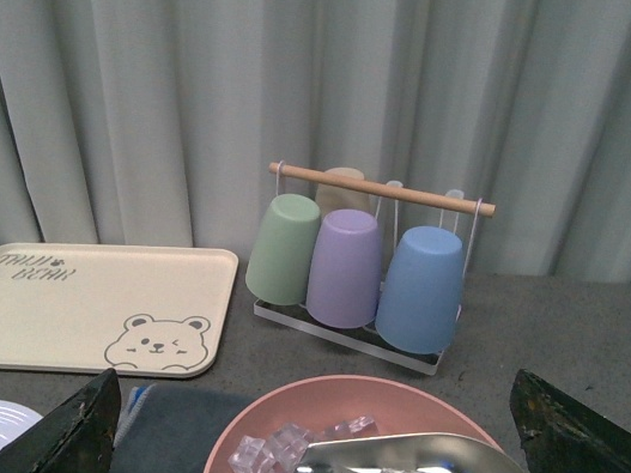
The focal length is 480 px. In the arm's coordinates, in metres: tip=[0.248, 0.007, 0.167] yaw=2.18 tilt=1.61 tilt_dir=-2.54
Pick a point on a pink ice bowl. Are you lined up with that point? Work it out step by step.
Pink ice bowl: pixel (399, 404)
Where the gripper would land if lowered vertically: below the image
Gap right in the image: about 0.089 m
Gap up in the image: about 0.195 m
Image right, in the arm's axes = (cos(yaw), sin(yaw)) = (cos(2.18), sin(2.18)) = (-0.572, 0.820)
Image up, in the arm's axes = (-sin(yaw), cos(yaw)) = (-0.820, -0.572)
Move = gap right * image right + gap up * image up = 0.089 * (-0.572, 0.820) + 0.195 * (-0.820, -0.572) = (-0.211, -0.039) m
New position = tip + move = (0.248, 0.007) + (-0.211, -0.039) = (0.037, -0.032) m
Distance to move = sqrt((-0.211)^2 + (-0.039)^2) = 0.215 m
Lined up (within 0.02 m)? 0.215 >= 0.02, so no
